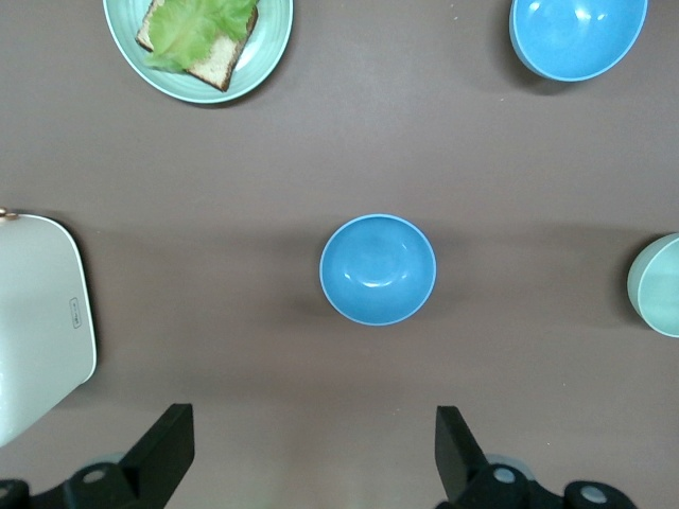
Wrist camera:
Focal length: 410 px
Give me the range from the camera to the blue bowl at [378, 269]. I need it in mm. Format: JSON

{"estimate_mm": 526}

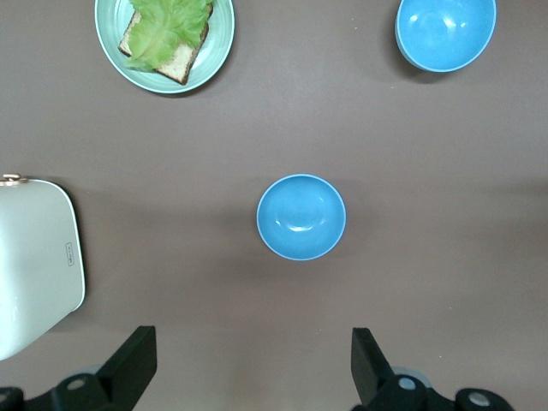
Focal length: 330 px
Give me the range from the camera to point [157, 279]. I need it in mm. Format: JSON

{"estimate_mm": 581}

